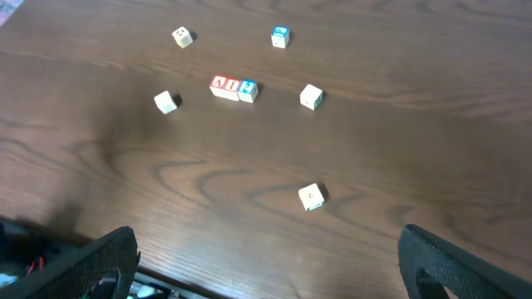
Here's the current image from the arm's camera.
- Estimate depth: the side block seen at 312,96. (in mm) Reply in plain English.
- From the lens, the side block seen at 312,96 is about 491 millimeters away.
- Tell me if the side block seen at 312,96 would slide into a 20 millimeters opening without touching the sides.
- no
- Kindly provide the distance between the blue block seen at 279,36 and the side block seen at 312,96. (in mm) Reply in plain English.
- The vector from the blue block seen at 279,36 to the side block seen at 312,96 has a length of 170 millimeters.
